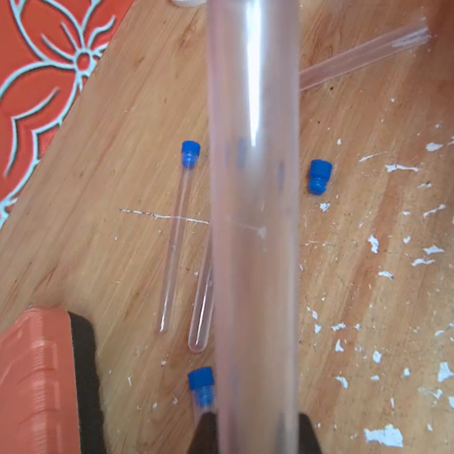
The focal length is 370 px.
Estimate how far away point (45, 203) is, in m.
0.431
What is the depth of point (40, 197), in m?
0.440
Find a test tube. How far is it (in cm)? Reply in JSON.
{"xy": [190, 147], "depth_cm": 33.7}
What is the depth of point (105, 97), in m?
0.459
